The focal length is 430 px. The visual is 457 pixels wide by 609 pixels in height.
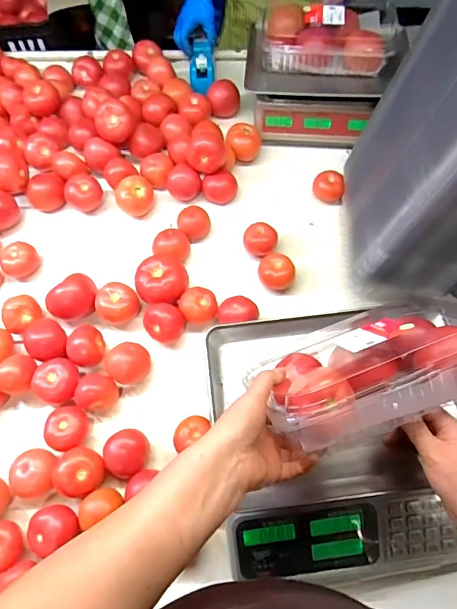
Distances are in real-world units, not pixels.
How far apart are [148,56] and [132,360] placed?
2.483 ft

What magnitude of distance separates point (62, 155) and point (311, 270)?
0.55 m

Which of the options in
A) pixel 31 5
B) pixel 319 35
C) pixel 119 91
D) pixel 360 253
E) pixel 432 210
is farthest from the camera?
pixel 31 5

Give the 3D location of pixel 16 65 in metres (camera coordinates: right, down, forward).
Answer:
(-0.507, -0.570, 1.024)

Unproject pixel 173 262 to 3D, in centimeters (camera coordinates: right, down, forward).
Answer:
(-9.4, -7.2, 73.7)

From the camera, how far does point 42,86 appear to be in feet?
2.95

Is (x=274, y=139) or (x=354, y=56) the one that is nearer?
(x=354, y=56)

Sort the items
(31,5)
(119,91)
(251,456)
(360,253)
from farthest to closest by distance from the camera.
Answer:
(31,5)
(119,91)
(360,253)
(251,456)

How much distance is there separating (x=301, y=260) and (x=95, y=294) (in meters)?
0.38

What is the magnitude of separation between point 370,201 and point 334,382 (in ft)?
1.15

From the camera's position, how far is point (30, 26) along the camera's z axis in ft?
4.17

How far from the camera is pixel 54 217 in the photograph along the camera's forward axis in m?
0.86

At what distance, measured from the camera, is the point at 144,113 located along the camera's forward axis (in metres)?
0.94

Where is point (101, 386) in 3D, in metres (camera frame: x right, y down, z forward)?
(-0.197, 0.127, 0.663)

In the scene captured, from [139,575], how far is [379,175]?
1.922 ft

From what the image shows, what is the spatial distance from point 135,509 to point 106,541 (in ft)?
0.10

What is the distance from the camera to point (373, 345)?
1.493 feet

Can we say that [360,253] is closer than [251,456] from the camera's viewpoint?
No

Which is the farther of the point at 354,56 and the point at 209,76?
the point at 209,76

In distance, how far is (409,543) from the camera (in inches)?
21.43

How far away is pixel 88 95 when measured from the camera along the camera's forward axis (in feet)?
3.02

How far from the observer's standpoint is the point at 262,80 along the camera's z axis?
87.7 cm

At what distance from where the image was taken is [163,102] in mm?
929
